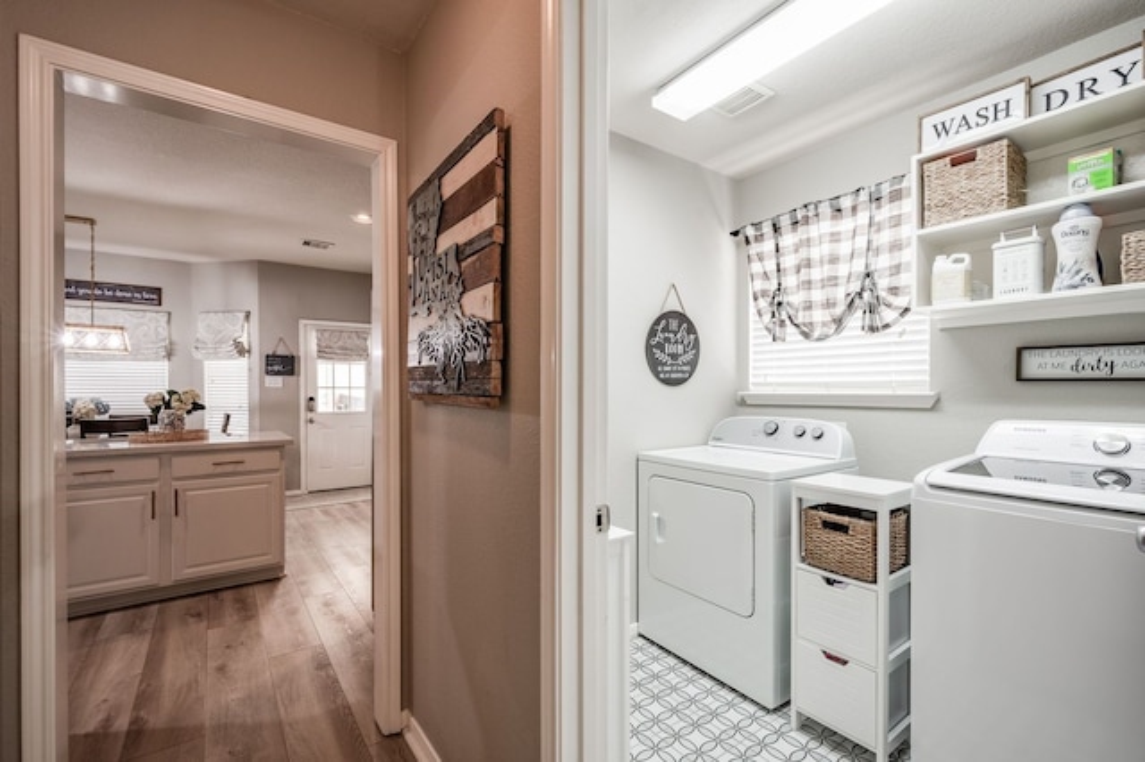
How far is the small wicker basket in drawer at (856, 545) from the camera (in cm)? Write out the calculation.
Edge pixels: (800, 543), (910, 543)
Actual span ≈ 39.0 cm
Span in pixels = 910 − 800 = 110 px
Focal length ≈ 530 px
Distance = focal length × actual span / span in pixels = 530 × 39.0 / 110 = 187.9 cm
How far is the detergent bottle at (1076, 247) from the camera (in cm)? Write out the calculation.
Edge pixels: (1076, 203), (1077, 289)
Actual span ≈ 28.2 cm
Span in pixels = √((1077 − 1076)² + (289 − 203)²) = 86 px
Distance = focal length × actual span / span in pixels = 530 × 28.2 / 86 = 173.8 cm
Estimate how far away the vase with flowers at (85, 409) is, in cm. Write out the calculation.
Edge pixels: (65, 410), (110, 408)
Actual span ≈ 27.7 cm
Span in pixels = √((110 − 65)² + (410 − 408)²) = 45 px
Distance = focal length × actual span / span in pixels = 530 × 27.7 / 45 = 326.2 cm
